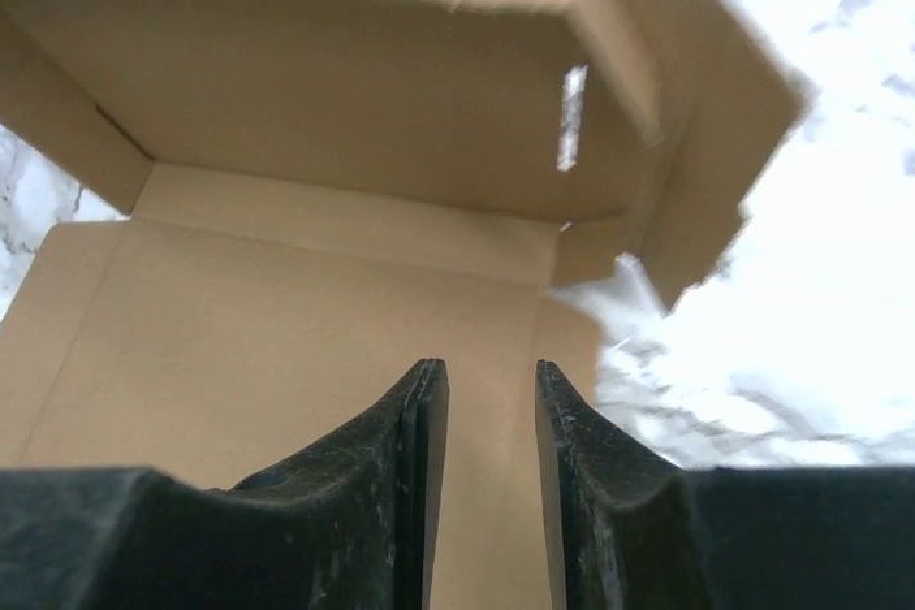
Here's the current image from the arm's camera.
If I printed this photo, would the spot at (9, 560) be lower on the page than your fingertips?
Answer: yes
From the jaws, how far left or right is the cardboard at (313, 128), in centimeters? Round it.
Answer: left 7 cm
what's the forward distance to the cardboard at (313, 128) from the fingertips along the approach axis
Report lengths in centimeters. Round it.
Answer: 11 cm
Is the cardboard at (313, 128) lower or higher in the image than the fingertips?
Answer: higher
